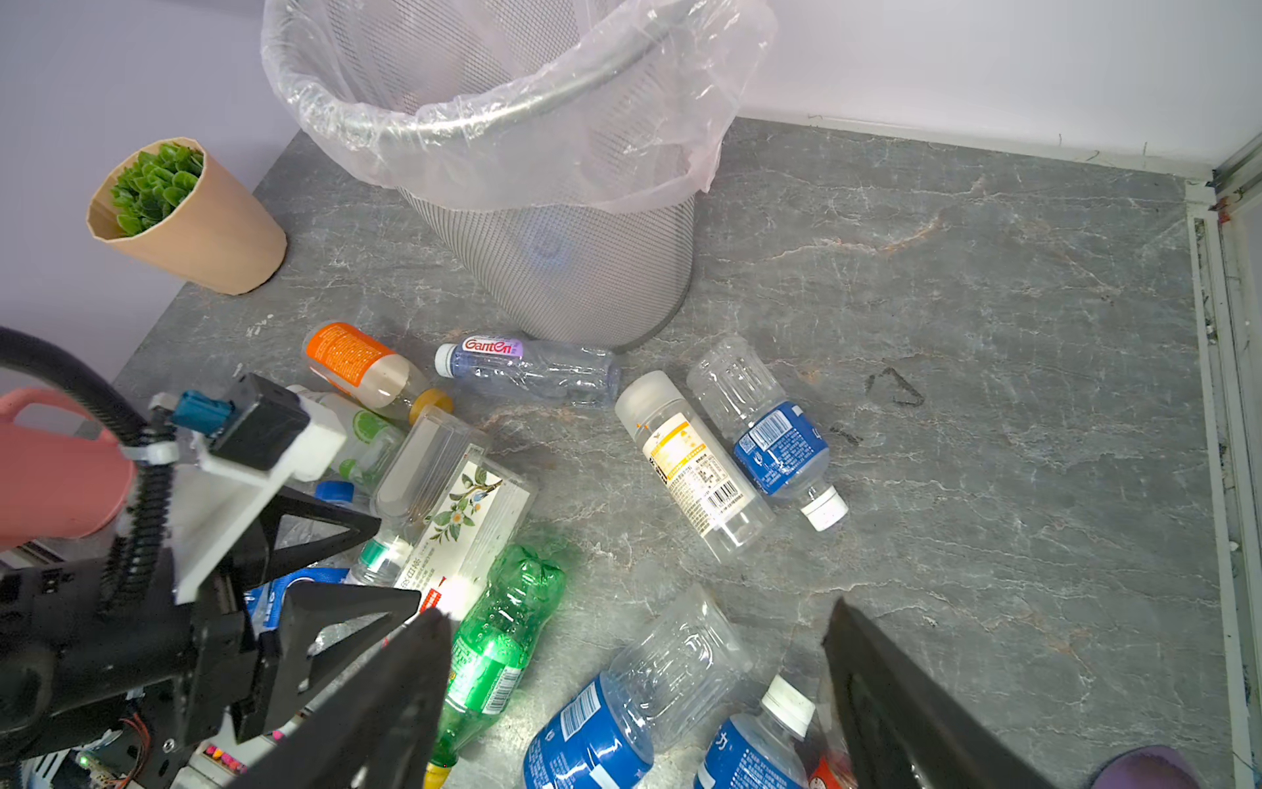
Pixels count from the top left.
How about the blue label at column 782, row 442, does it exceed 0.03 m across? -> Yes.
What's the depth of the blue label at column 782, row 442 in this frame (m)? Leave out the unit. -> 0.344
Checking: how far is the orange label at column 344, row 349 from my camera right now (m)? Leave out the unit. -> 0.439
